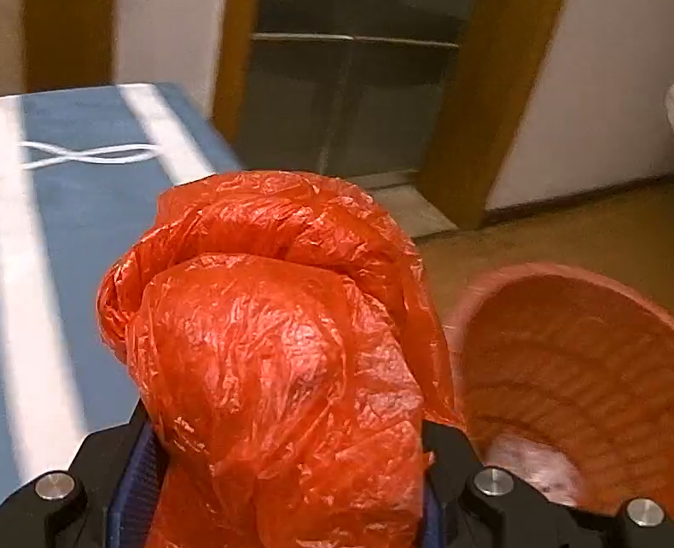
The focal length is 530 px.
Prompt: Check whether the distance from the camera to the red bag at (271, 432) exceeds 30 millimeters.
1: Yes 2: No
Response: 1

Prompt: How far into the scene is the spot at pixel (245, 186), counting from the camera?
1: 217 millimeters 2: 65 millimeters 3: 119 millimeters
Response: 3

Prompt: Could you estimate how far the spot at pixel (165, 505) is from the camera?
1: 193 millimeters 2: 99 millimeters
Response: 2

